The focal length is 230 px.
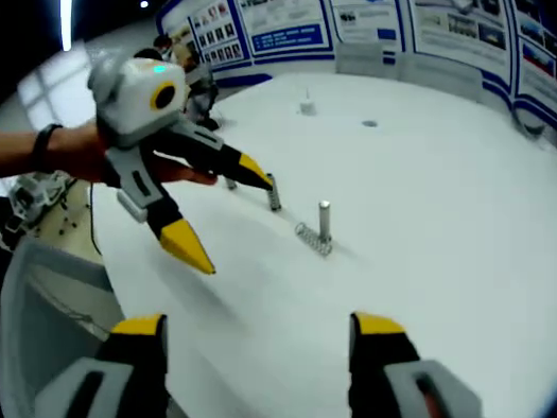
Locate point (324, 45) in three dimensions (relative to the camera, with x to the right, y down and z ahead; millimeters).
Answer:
(512, -1689, 1819)

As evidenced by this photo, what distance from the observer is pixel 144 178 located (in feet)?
0.496

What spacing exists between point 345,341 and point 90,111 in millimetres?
4742

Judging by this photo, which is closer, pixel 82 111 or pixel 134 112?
pixel 134 112

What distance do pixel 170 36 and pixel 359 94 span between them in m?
4.310

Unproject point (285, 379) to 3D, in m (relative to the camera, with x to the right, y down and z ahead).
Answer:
(0.010, 0.149, 0.154)

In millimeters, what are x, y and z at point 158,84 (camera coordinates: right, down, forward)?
(-87, -94, 130)

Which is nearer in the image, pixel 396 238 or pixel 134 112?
pixel 134 112

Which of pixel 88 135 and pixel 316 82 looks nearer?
pixel 88 135

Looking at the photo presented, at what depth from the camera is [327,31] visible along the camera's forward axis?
167.6 centimetres

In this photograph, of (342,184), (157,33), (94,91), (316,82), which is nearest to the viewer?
(94,91)

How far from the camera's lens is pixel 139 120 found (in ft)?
0.453

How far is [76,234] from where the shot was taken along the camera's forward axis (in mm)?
1694

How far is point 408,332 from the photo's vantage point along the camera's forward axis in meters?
0.161

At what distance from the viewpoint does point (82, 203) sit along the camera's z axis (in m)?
2.208

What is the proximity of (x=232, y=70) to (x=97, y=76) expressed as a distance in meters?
3.397

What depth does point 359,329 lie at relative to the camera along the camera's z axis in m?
0.079

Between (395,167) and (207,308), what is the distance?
0.354 meters

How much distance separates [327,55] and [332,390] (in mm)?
2526

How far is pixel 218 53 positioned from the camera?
2.696 metres

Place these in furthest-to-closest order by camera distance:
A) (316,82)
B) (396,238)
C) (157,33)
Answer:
(157,33), (316,82), (396,238)

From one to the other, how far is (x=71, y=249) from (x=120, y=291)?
230.6cm

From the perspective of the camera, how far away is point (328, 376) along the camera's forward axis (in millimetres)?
151
